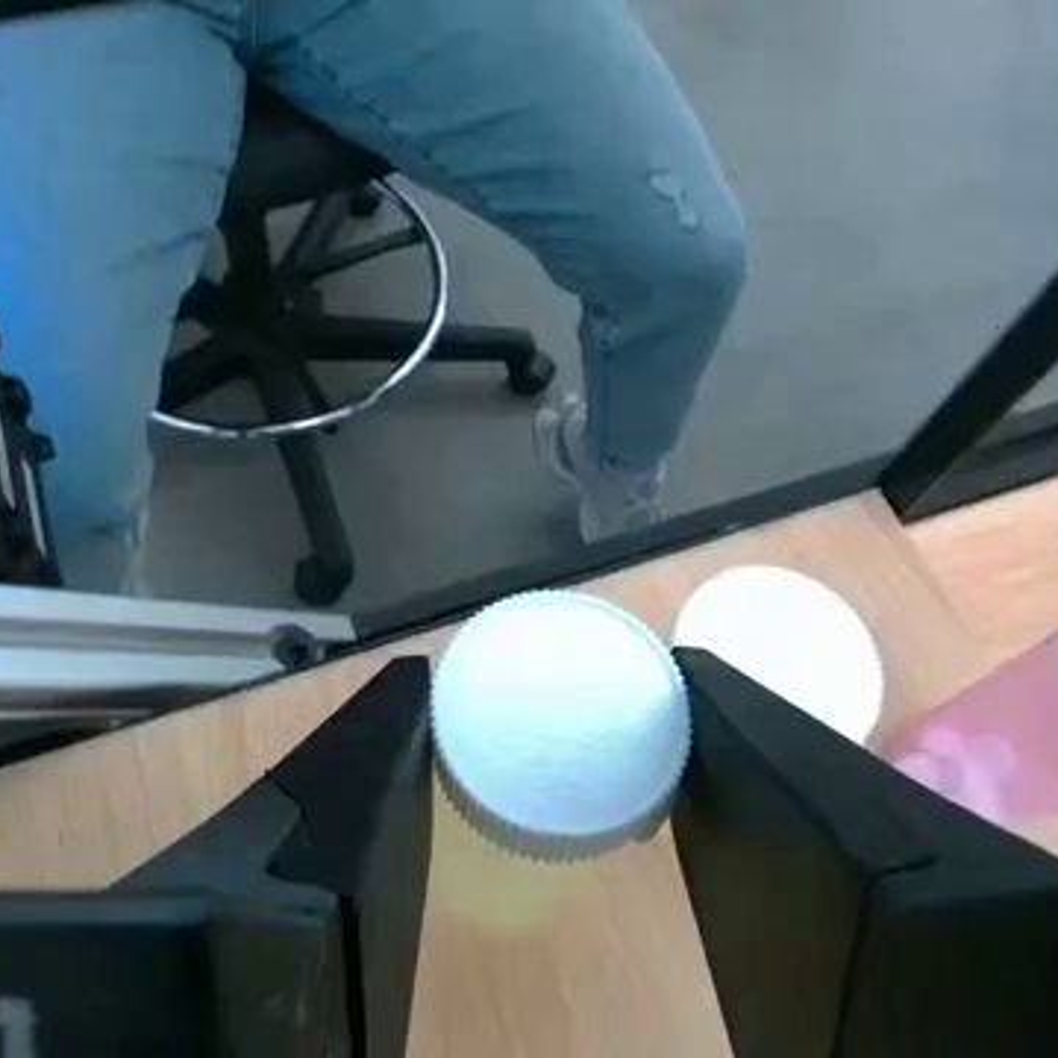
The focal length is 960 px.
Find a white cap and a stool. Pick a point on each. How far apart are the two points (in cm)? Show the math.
White cap: at (562, 706), depth ~ 9.4 cm
Stool: at (274, 336), depth ~ 107.0 cm
Gap in the image plane ~ 31.4 cm
Depth gap = 107.0 - 9.4 = 97.6 cm
Distance = sqrt(gap in the image plane**2 + depth gap**2) = sqrt(31.4**2 + 97.6**2) = 102.5 cm
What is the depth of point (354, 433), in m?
1.13
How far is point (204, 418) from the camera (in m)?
1.11
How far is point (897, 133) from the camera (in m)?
1.46
